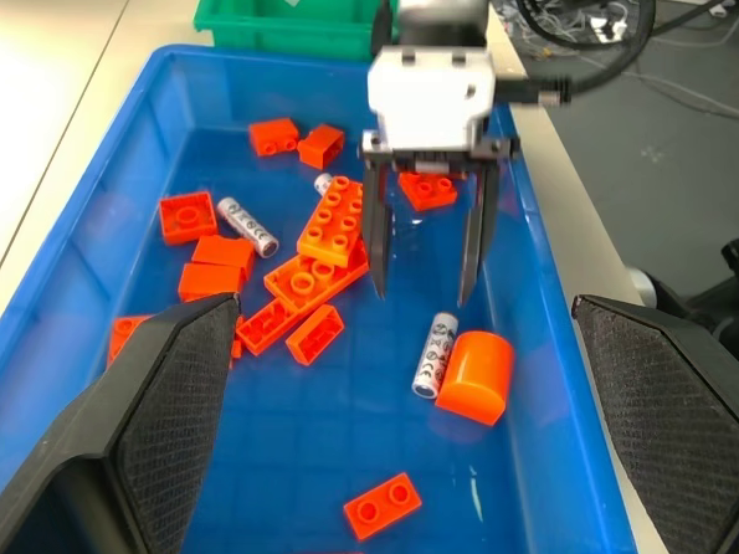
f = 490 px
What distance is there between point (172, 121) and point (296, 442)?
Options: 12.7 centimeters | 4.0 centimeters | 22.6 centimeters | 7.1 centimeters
22.6 centimeters
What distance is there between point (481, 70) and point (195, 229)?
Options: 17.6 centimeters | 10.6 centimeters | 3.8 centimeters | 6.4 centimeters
17.6 centimeters
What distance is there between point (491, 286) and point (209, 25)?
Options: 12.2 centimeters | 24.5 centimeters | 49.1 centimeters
24.5 centimeters
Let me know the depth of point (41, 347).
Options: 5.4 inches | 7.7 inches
7.7 inches
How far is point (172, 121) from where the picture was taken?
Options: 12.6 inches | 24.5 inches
12.6 inches
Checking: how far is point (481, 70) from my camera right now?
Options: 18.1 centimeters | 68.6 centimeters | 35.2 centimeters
18.1 centimeters
